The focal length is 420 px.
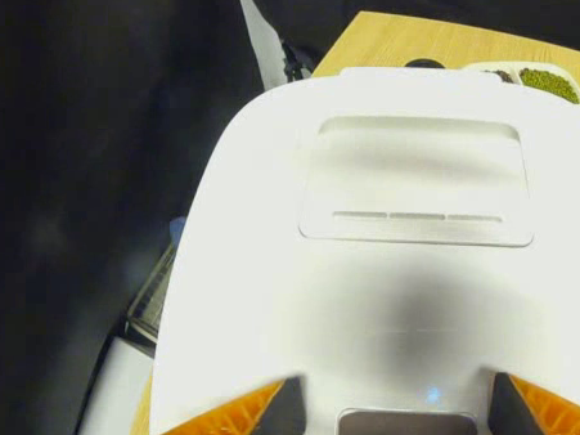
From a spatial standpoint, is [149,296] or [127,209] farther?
[149,296]

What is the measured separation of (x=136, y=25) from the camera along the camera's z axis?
0.606 meters

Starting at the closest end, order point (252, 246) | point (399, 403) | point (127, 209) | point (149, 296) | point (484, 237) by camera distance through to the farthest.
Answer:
point (399, 403)
point (484, 237)
point (252, 246)
point (127, 209)
point (149, 296)

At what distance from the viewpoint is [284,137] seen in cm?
21.5

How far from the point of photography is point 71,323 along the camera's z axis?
691 mm

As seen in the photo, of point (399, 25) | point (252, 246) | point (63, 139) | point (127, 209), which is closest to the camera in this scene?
point (252, 246)

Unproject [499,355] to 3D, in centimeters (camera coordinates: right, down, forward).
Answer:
(7.9, 6.2, 13.6)

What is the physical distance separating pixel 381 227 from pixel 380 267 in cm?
2.1

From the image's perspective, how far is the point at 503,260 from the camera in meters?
0.154

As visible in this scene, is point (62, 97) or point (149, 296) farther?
point (149, 296)

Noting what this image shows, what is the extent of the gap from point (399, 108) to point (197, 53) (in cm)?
70.2

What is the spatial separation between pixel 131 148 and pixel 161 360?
64.5cm

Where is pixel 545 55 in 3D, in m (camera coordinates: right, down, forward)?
(0.340, -0.265, 0.450)

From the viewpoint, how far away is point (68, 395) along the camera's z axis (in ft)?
2.282

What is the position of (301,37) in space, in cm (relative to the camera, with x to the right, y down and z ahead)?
(0.6, -47.0, 87.7)

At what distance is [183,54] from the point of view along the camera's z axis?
2.438 ft

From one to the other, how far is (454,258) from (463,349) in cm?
4.4

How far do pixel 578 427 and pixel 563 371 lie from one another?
44mm

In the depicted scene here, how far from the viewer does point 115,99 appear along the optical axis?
25.21 inches

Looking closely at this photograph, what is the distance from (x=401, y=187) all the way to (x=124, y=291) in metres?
0.787

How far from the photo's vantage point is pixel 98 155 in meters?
0.652

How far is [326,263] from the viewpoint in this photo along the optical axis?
0.570 ft

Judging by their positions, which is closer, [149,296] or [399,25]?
[399,25]
